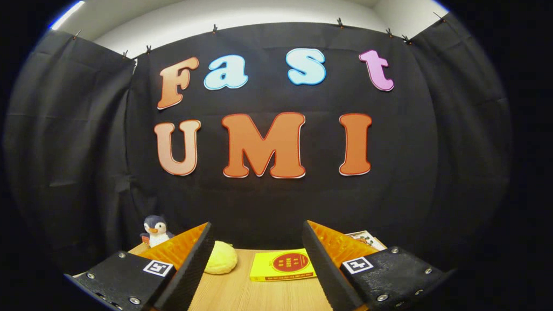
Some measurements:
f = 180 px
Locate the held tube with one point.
This photo doesn't show any held tube.
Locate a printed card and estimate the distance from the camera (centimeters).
(366, 237), 56.8 cm
